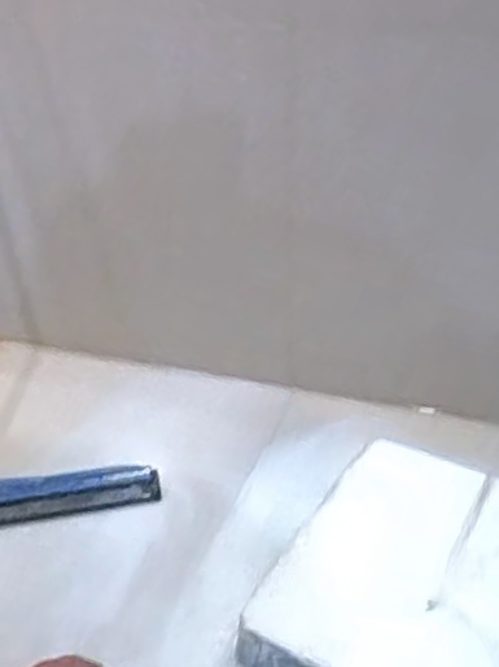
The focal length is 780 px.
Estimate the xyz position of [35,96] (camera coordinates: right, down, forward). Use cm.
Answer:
(-32.0, -35.3, 118.9)

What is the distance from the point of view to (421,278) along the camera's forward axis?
121.0 centimetres

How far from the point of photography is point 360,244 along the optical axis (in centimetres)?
119.3

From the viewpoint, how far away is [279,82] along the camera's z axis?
104.4 centimetres

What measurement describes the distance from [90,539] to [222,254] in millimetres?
502

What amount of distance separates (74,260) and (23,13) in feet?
1.27

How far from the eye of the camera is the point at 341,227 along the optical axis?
118.7 centimetres

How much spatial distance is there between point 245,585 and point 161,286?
22.70 inches

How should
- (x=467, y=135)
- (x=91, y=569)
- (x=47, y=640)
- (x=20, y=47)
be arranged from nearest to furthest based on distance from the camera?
(x=47, y=640) → (x=91, y=569) → (x=467, y=135) → (x=20, y=47)

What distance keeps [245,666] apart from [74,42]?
33.64 inches

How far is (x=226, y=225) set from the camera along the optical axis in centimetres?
123.0

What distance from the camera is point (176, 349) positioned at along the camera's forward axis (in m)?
1.35

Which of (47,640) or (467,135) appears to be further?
(467,135)

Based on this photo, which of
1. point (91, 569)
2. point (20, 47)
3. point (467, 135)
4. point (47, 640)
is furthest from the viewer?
point (20, 47)

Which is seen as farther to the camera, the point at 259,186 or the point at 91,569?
the point at 259,186

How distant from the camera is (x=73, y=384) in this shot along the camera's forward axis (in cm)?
128.3

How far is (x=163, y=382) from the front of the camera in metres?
1.26

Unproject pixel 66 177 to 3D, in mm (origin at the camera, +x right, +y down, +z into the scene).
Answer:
(-292, -248, 1259)

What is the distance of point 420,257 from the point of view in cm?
118.9

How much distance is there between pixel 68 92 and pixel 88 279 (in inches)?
12.21

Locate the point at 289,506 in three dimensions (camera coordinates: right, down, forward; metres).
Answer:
(0.052, 0.223, 0.990)

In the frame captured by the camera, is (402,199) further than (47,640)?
Yes

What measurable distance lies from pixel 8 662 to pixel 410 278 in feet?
2.56
